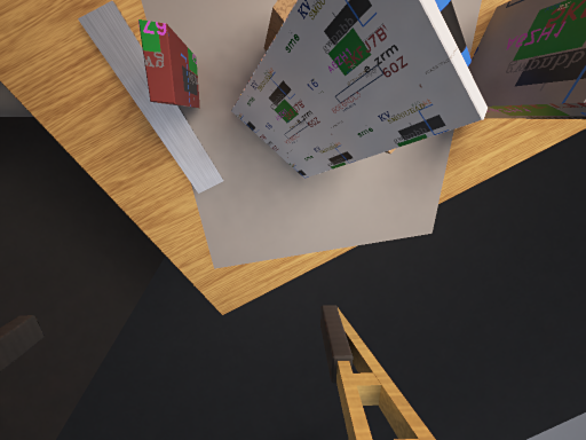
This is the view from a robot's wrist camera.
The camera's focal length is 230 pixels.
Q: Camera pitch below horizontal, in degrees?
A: 64
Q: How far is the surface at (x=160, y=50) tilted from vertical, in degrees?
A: 90
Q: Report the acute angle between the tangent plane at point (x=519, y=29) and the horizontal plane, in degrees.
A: 90
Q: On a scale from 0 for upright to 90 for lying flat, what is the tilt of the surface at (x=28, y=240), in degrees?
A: 0
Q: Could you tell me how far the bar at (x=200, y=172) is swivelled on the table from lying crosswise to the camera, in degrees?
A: 66
